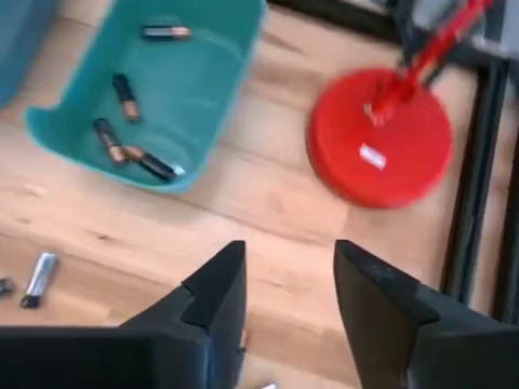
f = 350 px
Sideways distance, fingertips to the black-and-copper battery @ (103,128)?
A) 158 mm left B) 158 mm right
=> A
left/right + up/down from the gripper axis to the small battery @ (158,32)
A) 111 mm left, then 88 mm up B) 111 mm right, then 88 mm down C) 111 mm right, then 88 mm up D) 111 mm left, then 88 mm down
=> A
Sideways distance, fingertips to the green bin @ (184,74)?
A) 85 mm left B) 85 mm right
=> A
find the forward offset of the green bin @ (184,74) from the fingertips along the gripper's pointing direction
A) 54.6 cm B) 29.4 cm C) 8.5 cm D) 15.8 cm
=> B
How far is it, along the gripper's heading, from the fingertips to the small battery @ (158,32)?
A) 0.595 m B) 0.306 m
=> B
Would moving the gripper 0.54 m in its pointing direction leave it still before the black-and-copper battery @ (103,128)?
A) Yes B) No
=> B
